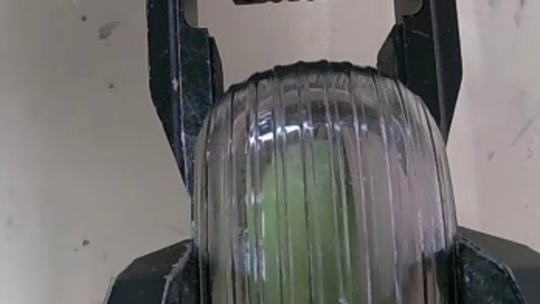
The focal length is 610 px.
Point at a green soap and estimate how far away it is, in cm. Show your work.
Pixel: (301, 216)
Edges: (258, 274), (359, 264)
Size in pixels = √((359 − 258)² + (274 − 264)²) = 101 px
Physical size ≈ 1.4 cm
Depth = focal length × physical size / size in pixels = 610 × 1.4 / 101 = 8.5 cm
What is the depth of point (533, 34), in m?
0.21
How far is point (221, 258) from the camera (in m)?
0.09
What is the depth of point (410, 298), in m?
0.09
